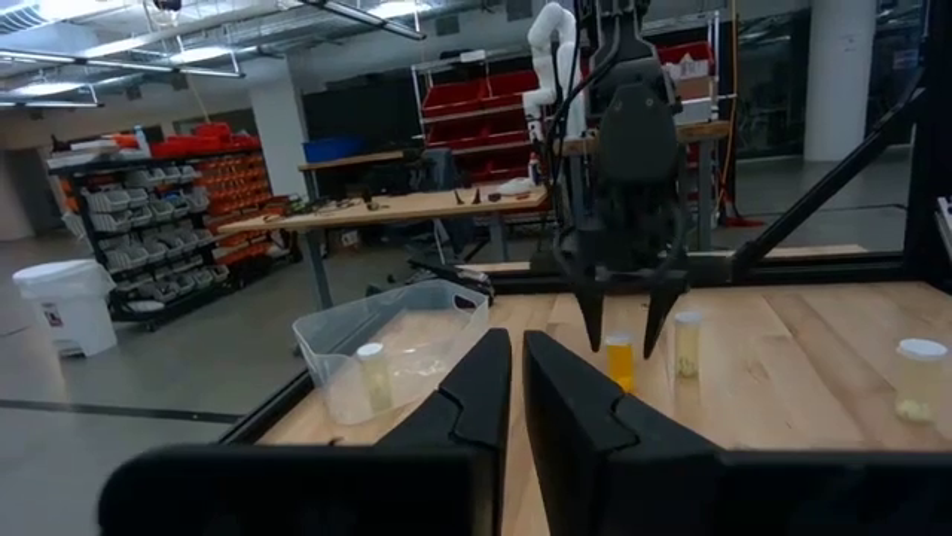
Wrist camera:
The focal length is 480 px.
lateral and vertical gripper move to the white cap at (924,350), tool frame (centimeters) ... right by 33; down by 12
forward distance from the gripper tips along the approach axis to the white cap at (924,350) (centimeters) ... 23
